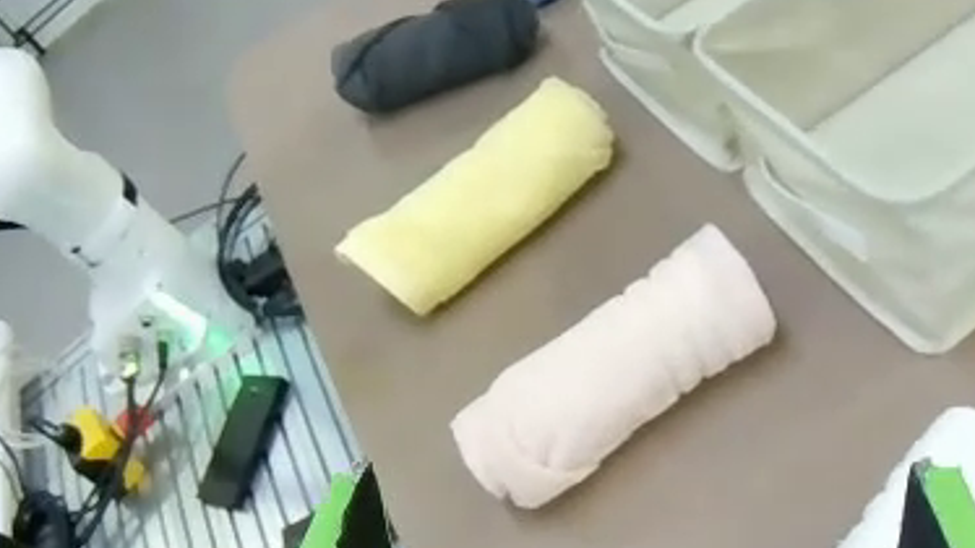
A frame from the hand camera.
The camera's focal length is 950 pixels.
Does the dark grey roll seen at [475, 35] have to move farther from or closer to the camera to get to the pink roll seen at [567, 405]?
Closer.
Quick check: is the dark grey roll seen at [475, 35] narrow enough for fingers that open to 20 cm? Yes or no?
Yes.
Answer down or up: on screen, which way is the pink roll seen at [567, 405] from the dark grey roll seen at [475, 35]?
Down.
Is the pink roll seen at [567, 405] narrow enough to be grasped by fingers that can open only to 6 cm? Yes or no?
No.
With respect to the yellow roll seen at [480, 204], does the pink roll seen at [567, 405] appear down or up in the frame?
Down.
